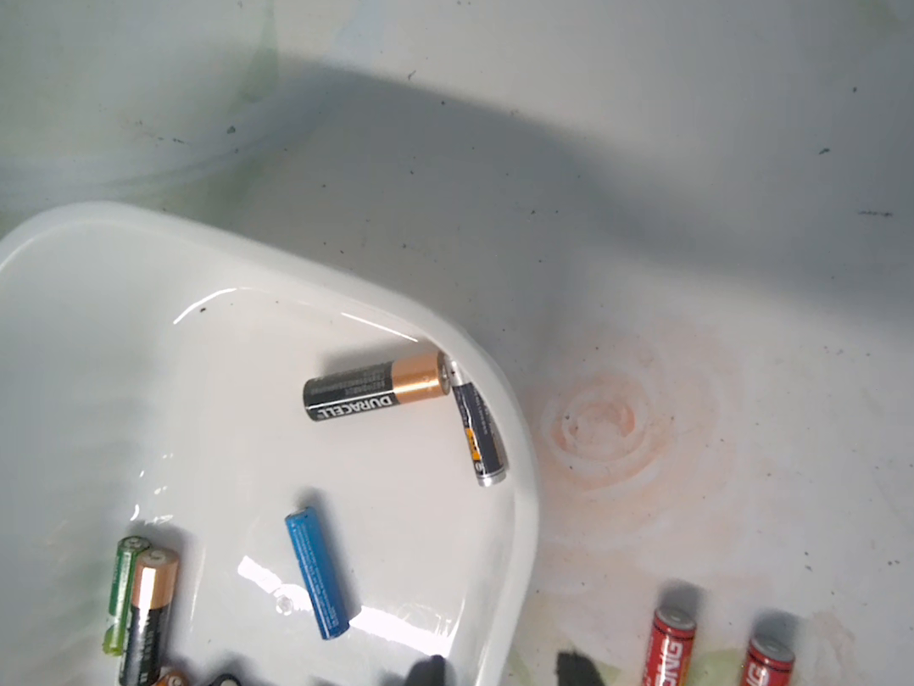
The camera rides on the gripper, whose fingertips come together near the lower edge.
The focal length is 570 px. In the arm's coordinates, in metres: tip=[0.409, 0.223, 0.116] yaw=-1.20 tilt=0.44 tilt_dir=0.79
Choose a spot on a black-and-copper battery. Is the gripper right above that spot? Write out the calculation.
Black-and-copper battery: pixel (159, 561)
Spot straight below the gripper: (540, 486)
Error right in the image ~ -0.144 m
Error up in the image ~ -0.033 m
Image right, in the arm's axes = (cos(yaw), sin(yaw)) = (cos(-1.20), sin(-1.20)) = (0.362, -0.932)
Image up, in the arm's axes = (-sin(yaw), cos(yaw)) = (0.932, 0.362)
Move = error right * image right + error up * image up = -0.144 * (0.362, -0.932) + (-0.033) * (0.932, 0.362) = (-0.083, 0.122) m
Goal = tip + move = (0.409, 0.223) + (-0.083, 0.122) = (0.326, 0.345) m
Distance to move = sqrt((-0.083)**2 + 0.122**2) = 0.148 m
Lined up (within 0.02 m)? 0.148 >= 0.02, so no
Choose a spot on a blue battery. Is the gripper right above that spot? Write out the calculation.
Blue battery: pixel (318, 568)
Spot straight below the gripper: (540, 486)
Error right in the image ~ -0.078 m
Error up in the image ~ -0.031 m
Image right, in the arm's axes = (cos(yaw), sin(yaw)) = (cos(-1.20), sin(-1.20)) = (0.362, -0.932)
Image up, in the arm's axes = (-sin(yaw), cos(yaw)) = (0.932, 0.362)
Move = error right * image right + error up * image up = -0.078 * (0.362, -0.932) + (-0.031) * (0.932, 0.362) = (-0.057, 0.061) m
Goal = tip + move = (0.409, 0.223) + (-0.057, 0.061) = (0.352, 0.284) m
Distance to move = sqrt((-0.057)**2 + 0.061**2) = 0.083 m
Lined up (within 0.02 m)? 0.083 >= 0.02, so no
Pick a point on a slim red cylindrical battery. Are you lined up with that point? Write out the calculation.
Slim red cylindrical battery: pixel (770, 660)
Spot straight below the gripper: (540, 486)
Error right in the image ~ 0.073 m
Error up in the image ~ -0.044 m
Image right, in the arm's axes = (cos(yaw), sin(yaw)) = (cos(-1.20), sin(-1.20)) = (0.362, -0.932)
Image up, in the arm's axes = (-sin(yaw), cos(yaw)) = (0.932, 0.362)
Move = error right * image right + error up * image up = 0.073 * (0.362, -0.932) + (-0.044) * (0.932, 0.362) = (-0.015, -0.084) m
Goal = tip + move = (0.409, 0.223) + (-0.015, -0.084) = (0.394, 0.139) m
Distance to move = sqrt((-0.015)**2 + (-0.084)**2) = 0.085 m
Lined up (within 0.02 m)? 0.085 >= 0.02, so no
